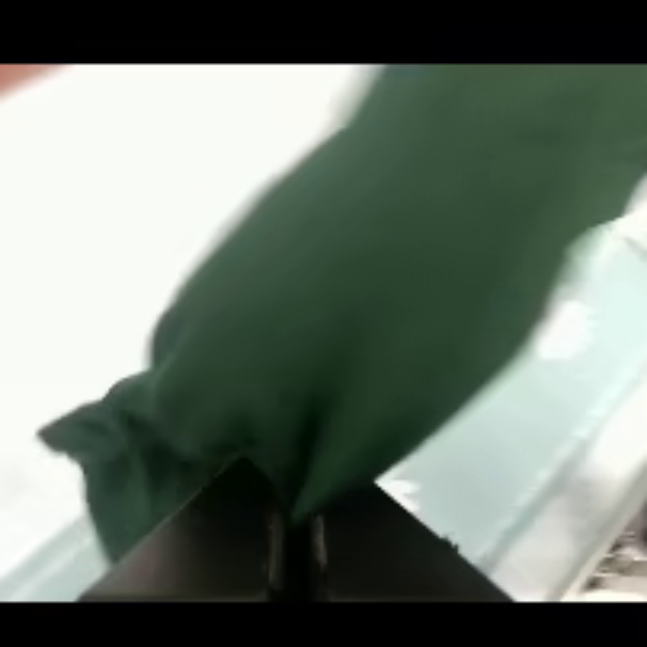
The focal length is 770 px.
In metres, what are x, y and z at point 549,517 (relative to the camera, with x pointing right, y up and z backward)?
(0.207, -0.178, -0.706)

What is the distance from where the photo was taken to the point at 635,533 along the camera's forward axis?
2.341ft

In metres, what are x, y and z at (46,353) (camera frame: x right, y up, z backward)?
(-0.232, -0.025, -0.639)

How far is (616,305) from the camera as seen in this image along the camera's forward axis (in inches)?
33.80

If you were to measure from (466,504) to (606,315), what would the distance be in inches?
11.66

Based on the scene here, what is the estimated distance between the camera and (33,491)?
1.927 ft

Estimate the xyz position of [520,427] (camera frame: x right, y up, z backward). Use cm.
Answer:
(19.1, -10.1, -74.7)

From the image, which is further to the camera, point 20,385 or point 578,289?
point 578,289

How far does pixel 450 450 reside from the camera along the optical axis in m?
0.711

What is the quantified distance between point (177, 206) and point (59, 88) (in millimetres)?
170

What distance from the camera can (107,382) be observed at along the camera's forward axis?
0.641 metres

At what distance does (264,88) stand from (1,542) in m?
0.536

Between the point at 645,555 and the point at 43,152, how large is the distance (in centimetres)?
67.0

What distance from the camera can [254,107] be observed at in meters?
0.829

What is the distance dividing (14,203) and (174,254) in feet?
0.488

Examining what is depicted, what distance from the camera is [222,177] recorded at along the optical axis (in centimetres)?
77.4

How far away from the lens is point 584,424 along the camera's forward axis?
772mm

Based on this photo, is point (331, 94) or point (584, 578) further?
point (331, 94)

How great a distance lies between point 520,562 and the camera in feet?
2.217

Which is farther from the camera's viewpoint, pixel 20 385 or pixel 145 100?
pixel 145 100

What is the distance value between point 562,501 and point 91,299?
18.44 inches
